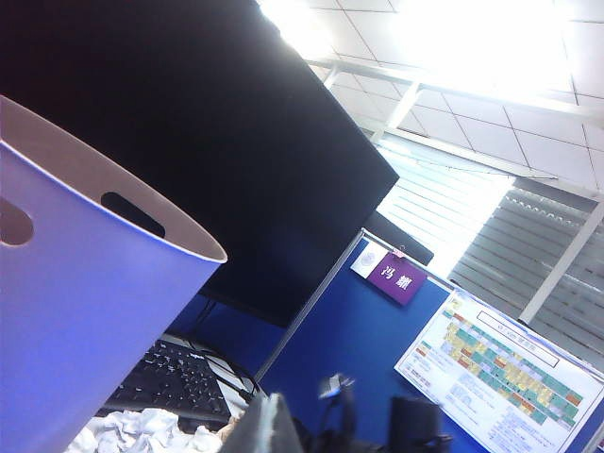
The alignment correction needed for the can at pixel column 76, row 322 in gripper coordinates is 0.11 meters to the left and 0.07 meters down.
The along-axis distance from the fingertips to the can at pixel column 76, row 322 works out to 0.10 meters.
